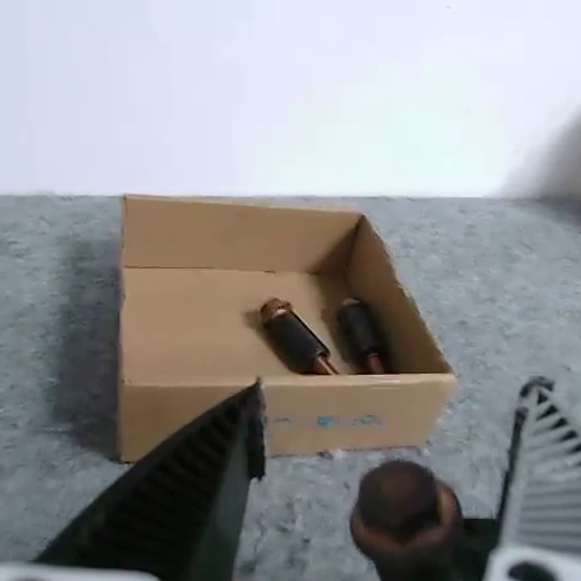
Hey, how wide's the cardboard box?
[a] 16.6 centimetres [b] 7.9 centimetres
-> [a] 16.6 centimetres
